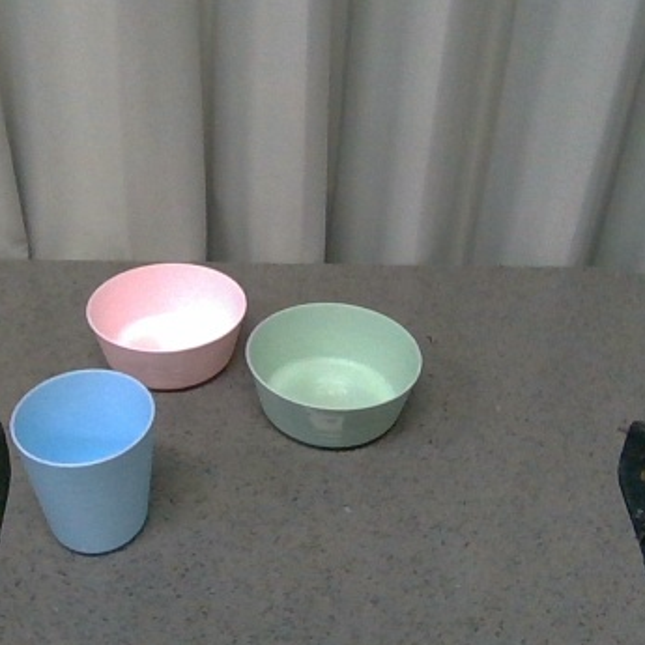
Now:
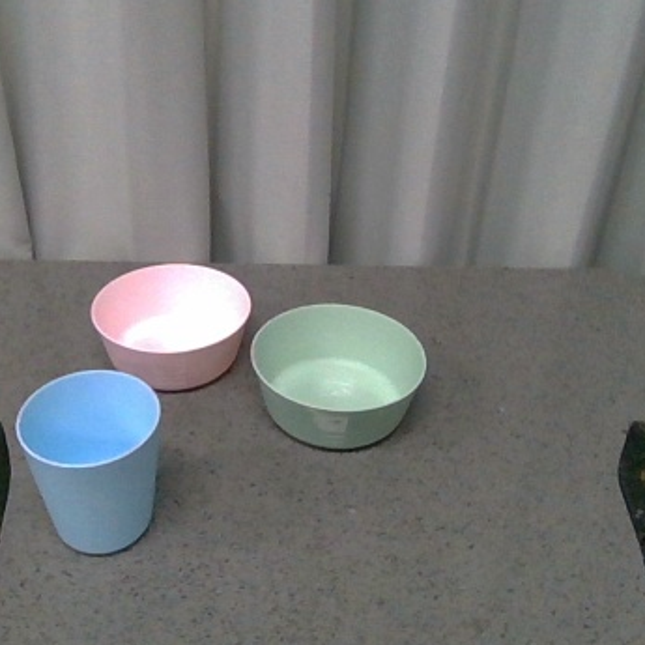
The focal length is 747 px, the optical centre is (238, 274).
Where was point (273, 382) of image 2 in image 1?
[269, 381]
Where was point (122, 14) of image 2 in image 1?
[117, 13]
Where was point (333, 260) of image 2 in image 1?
[330, 259]
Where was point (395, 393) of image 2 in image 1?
[391, 392]
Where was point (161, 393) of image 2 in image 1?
[156, 392]
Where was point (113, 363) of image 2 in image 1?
[108, 362]
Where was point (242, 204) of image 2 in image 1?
[238, 203]
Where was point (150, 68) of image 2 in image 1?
[145, 67]
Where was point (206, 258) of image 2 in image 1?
[202, 258]
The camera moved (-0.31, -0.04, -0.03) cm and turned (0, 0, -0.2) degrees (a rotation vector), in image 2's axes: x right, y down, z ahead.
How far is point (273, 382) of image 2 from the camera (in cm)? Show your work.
Same point in image 1: (269, 381)
Lens distortion: small
Without the rotation = (269, 381) rotated by (0, 0, 0.2) degrees = (269, 381)
Disparity in x = 269 − 273 = -4 px, too small to triangulate
Estimated depth ≈ 53.3 cm
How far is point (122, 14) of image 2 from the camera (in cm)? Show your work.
Same point in image 1: (117, 13)
Lens distortion: small
Without the rotation = (117, 13) rotated by (0, 0, 0.2) degrees = (118, 13)
Disparity in x = 118 − 122 = -4 px, too small to triangulate
Estimated depth ≈ 58.2 cm
